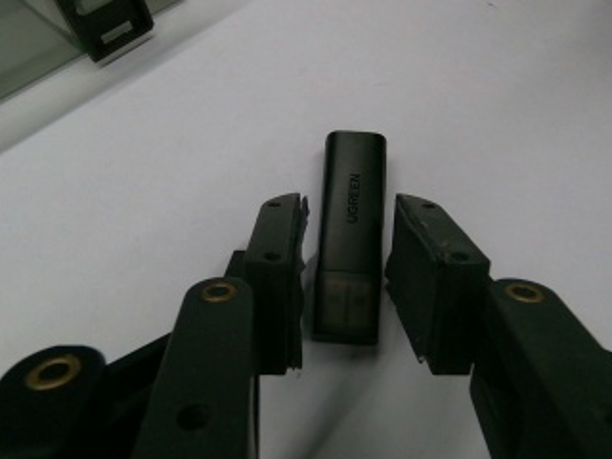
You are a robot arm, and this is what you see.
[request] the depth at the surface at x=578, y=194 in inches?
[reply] 4.9
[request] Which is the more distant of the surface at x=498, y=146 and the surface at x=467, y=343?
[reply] surface at x=498, y=146
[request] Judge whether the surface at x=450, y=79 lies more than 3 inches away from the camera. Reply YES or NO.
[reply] YES
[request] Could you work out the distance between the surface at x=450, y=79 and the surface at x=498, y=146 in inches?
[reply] 1.3
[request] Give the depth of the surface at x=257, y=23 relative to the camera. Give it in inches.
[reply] 6.5
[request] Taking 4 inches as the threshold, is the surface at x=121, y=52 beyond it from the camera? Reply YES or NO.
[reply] YES
